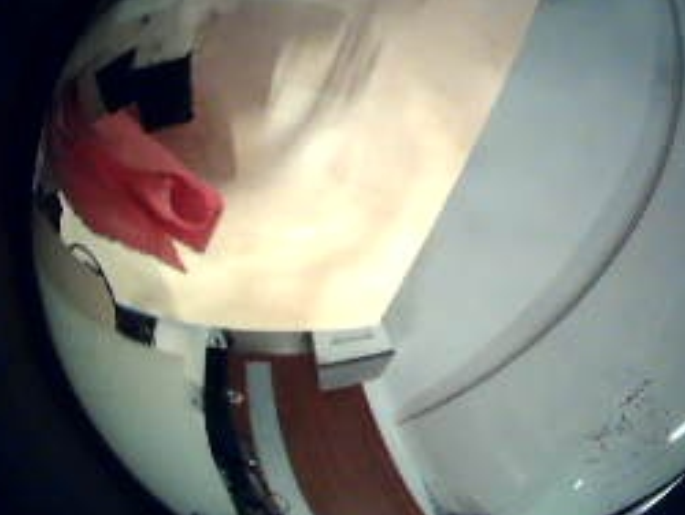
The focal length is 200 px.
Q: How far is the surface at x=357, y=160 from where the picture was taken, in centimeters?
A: roughly 16.3 cm
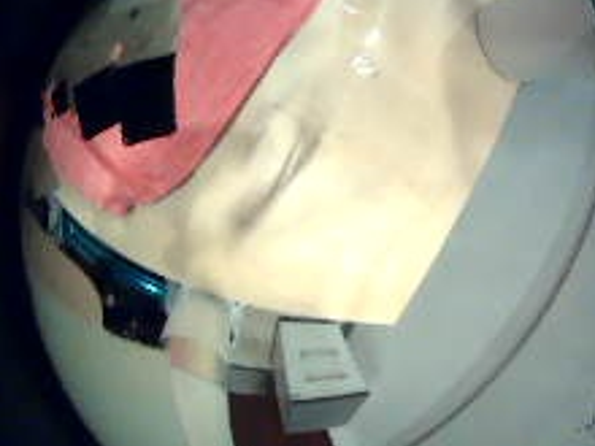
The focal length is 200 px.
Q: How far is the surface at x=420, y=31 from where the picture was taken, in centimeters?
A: roughly 17.3 cm
